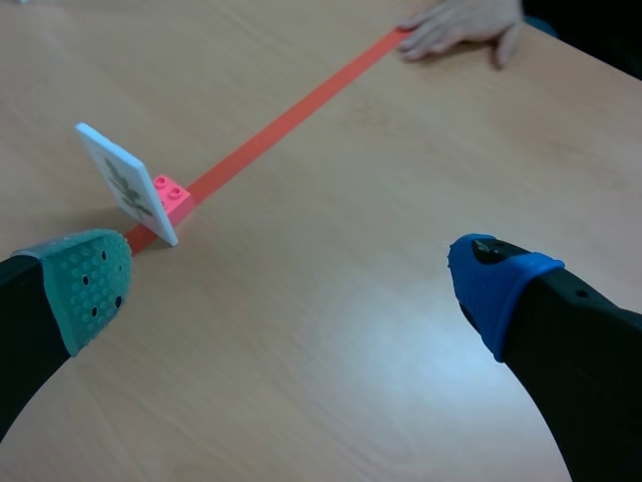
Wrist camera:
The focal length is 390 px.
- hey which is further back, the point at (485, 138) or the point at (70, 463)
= point at (485, 138)
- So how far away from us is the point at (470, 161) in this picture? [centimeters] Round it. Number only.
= 38
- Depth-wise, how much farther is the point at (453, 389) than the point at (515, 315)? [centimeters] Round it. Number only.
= 19
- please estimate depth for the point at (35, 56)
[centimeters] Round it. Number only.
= 39
